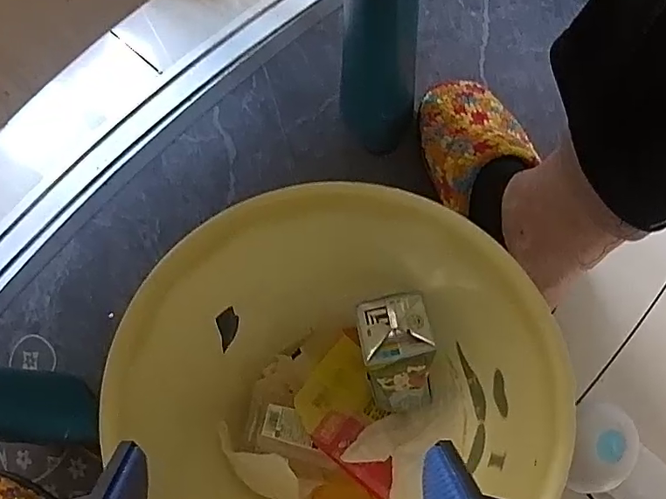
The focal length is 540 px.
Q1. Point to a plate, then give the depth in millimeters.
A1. I don't see the plate anywhere in the frame.

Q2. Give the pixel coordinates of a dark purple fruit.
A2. I'd need a view that shows the dark purple fruit, and this one doesn't.

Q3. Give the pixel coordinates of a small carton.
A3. 395,354

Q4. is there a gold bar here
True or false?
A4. False.

